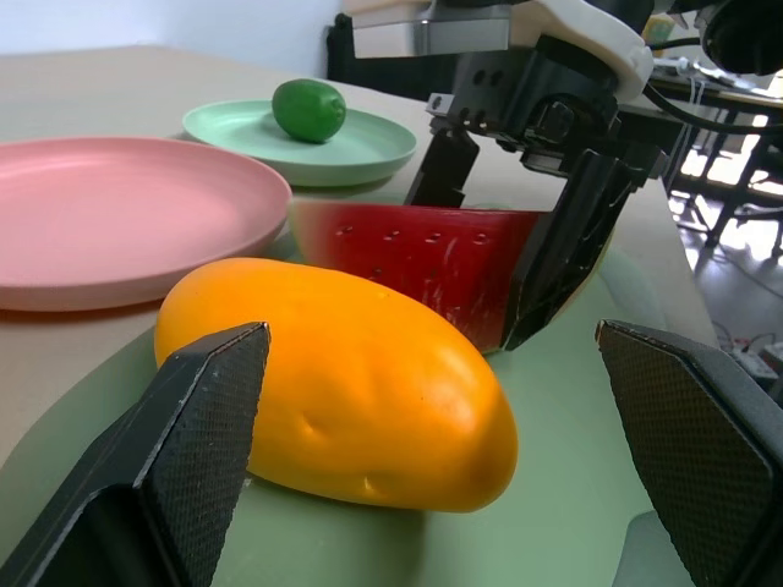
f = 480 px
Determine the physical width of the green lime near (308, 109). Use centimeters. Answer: 6.2 cm
